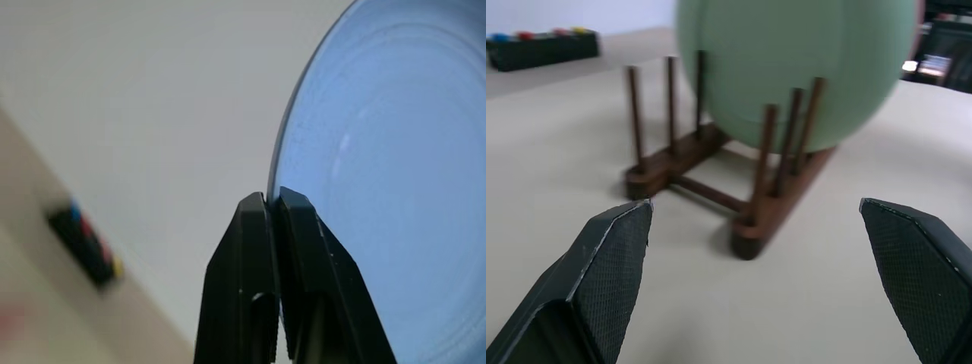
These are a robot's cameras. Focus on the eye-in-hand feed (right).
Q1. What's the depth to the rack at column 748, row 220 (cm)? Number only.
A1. 19

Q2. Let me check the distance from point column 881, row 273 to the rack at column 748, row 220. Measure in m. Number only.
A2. 0.10

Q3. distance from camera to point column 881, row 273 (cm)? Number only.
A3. 9

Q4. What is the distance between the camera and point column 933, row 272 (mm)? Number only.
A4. 66

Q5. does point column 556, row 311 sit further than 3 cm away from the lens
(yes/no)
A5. yes

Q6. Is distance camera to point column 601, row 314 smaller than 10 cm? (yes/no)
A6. yes

